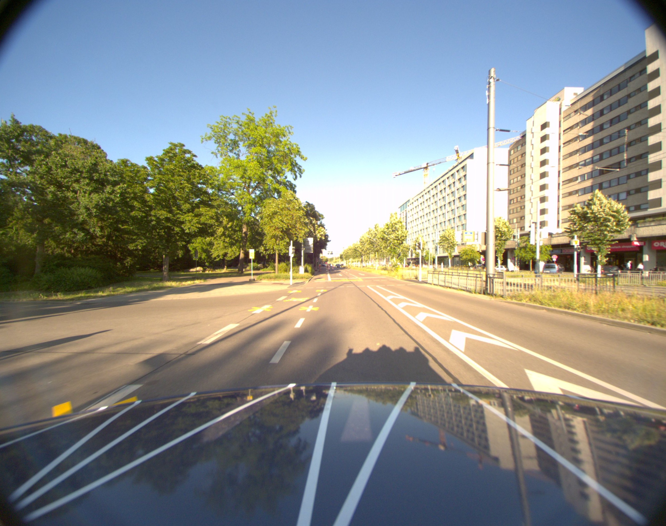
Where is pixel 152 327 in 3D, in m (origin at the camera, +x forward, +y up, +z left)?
(6.36, -1.68, 4.94)

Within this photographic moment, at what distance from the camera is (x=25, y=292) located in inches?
528

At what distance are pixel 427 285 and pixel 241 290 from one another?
12.5 meters

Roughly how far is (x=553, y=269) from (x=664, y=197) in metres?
19.3

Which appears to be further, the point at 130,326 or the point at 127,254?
the point at 127,254

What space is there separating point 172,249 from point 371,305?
61.0 ft

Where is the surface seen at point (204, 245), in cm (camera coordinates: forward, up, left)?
(5025, 421, 2796)

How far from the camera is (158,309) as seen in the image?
9339mm

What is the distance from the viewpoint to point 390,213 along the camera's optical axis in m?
27.9

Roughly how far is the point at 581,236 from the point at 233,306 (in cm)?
2542

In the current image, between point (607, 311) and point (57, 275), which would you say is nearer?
point (607, 311)

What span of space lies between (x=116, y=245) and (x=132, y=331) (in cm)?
2077

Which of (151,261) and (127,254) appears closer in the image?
(127,254)

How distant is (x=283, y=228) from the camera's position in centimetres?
2367

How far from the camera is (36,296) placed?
11358 millimetres

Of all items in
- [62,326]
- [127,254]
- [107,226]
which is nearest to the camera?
[62,326]

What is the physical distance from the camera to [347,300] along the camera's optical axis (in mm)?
10424

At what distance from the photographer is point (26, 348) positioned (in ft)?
15.8

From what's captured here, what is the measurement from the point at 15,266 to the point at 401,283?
991 inches

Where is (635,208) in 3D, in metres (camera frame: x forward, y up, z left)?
(39.13, 9.53, -50.31)

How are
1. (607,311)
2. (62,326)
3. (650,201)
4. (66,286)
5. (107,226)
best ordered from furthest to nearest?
(650,201) → (107,226) → (66,286) → (62,326) → (607,311)

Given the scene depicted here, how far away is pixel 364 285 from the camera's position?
17.4 m

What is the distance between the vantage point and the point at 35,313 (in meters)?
8.61
